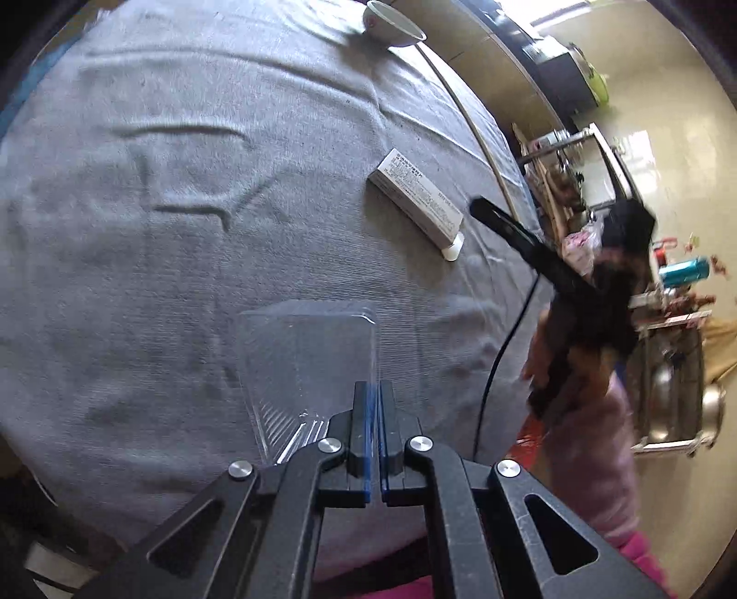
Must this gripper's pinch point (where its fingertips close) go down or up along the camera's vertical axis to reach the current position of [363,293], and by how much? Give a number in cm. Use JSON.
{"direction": "up", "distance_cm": 5.3}

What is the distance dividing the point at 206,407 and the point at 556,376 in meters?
0.274

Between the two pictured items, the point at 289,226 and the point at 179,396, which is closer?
the point at 179,396

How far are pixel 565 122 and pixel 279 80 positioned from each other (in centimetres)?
172.1

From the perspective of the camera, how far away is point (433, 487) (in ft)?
0.200

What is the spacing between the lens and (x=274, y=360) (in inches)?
6.50

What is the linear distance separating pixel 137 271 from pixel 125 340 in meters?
0.040

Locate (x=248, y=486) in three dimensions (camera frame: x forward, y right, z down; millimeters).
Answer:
(60, -31, 44)

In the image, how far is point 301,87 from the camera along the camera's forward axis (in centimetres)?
20.1

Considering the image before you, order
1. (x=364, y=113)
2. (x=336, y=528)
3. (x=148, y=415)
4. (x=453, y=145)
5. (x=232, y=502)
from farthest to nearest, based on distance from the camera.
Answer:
(x=453, y=145) > (x=364, y=113) > (x=336, y=528) > (x=148, y=415) > (x=232, y=502)

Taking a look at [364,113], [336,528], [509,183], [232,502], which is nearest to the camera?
[232,502]

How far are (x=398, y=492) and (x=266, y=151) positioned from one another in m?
0.221

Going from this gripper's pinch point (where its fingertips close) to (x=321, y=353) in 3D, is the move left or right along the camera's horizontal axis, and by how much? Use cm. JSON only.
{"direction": "left", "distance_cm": 3.0}

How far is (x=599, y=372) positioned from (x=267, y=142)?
0.328 meters

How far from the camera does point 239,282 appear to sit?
159 millimetres

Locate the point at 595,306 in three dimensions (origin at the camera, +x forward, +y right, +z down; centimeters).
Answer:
(15.2, 16.1, -0.8)

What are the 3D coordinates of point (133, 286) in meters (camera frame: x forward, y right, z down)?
(0.118, -0.132, -0.017)

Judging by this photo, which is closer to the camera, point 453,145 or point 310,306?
point 310,306

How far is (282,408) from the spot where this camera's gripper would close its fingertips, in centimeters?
6.6

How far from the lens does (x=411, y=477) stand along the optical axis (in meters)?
0.070

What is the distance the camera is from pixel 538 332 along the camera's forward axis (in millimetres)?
223

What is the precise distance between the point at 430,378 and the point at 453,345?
46 millimetres

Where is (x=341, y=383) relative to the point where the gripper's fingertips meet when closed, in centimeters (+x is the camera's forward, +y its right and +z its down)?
(5.7, -1.8, 1.0)

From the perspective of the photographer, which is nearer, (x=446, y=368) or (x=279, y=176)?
(x=279, y=176)

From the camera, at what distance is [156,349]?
0.405 ft

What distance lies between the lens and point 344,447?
79mm

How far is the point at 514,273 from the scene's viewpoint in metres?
0.386
